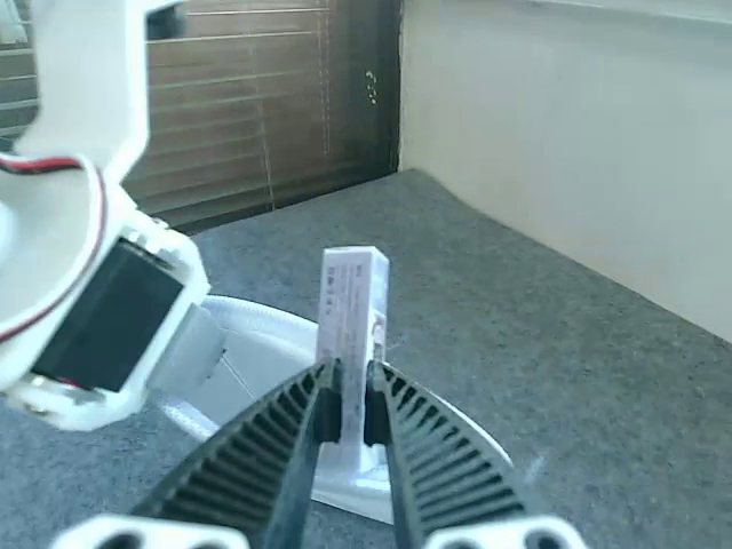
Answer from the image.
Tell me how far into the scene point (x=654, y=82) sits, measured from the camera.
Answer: 0.405 meters
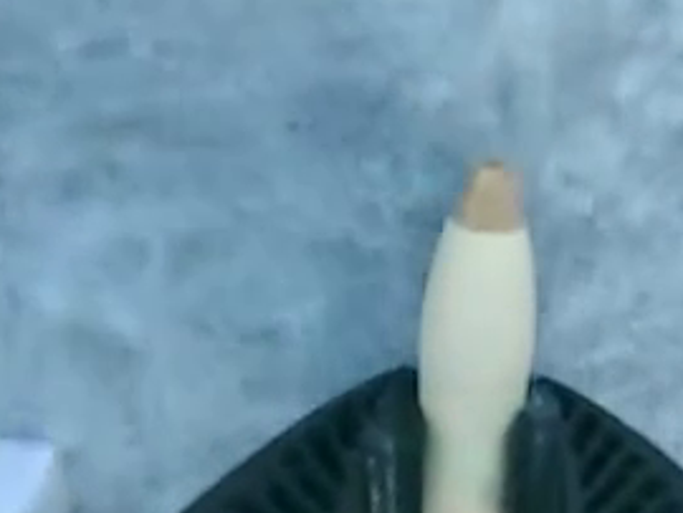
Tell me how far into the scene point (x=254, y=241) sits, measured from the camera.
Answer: 0.124 meters
